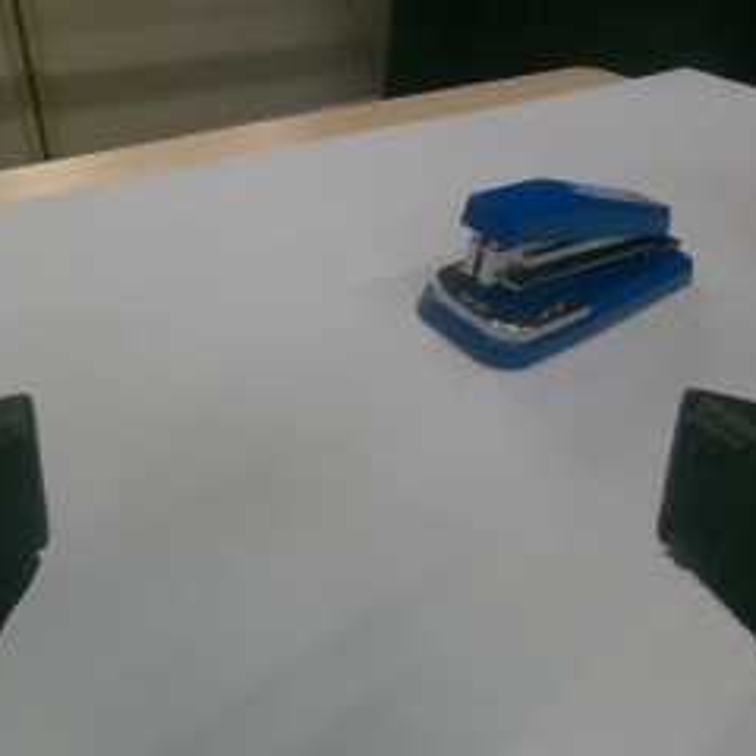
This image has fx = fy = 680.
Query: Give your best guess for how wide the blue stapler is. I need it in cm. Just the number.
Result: 7
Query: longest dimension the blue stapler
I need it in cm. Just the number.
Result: 12
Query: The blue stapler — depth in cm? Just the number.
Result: 28
